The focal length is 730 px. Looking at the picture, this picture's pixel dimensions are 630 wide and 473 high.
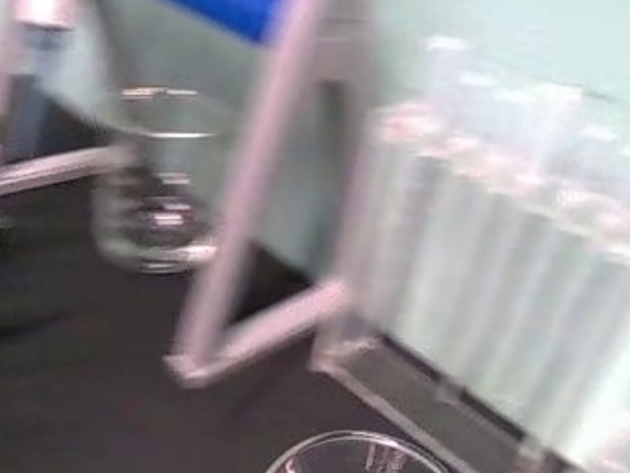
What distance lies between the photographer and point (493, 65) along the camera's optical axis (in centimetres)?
43.2

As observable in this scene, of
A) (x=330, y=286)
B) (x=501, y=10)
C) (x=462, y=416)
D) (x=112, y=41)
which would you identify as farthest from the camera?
(x=112, y=41)

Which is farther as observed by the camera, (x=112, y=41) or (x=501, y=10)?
(x=112, y=41)

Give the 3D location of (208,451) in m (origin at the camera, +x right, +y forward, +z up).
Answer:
(-0.061, 0.413, -0.124)

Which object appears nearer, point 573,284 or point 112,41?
point 573,284

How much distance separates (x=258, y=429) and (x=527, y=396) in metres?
0.175

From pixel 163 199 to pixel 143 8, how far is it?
226 mm

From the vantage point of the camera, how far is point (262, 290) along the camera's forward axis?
1.840 ft

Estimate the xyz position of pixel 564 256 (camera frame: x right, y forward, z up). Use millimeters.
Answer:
(143, 419, -12)

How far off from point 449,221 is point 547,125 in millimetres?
130

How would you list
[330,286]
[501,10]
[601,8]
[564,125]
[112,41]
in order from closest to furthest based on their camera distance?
[564,125], [601,8], [501,10], [330,286], [112,41]

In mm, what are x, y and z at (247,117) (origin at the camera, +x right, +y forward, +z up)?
(-56, 608, 97)

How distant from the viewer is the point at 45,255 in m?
0.548

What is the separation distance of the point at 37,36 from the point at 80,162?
0.565ft

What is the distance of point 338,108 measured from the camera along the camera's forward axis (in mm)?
445

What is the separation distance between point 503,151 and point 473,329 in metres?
0.147

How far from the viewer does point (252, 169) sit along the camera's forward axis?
41.2 centimetres

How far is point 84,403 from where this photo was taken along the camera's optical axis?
42.7 centimetres

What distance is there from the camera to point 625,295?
38.5 cm

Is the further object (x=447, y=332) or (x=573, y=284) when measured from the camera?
(x=447, y=332)

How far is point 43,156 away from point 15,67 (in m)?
0.127

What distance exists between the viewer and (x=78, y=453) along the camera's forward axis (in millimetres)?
395

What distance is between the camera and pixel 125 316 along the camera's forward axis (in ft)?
1.653
